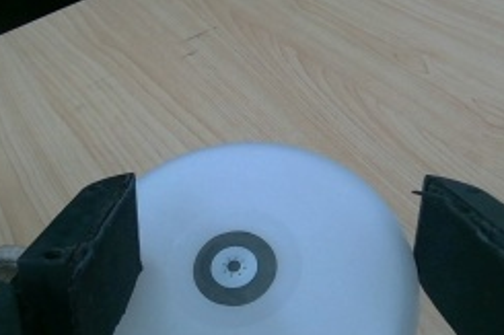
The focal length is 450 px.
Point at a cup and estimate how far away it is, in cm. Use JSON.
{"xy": [258, 270], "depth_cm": 8.9}
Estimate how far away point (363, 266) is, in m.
0.087
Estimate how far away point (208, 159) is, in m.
0.109
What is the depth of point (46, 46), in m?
0.412
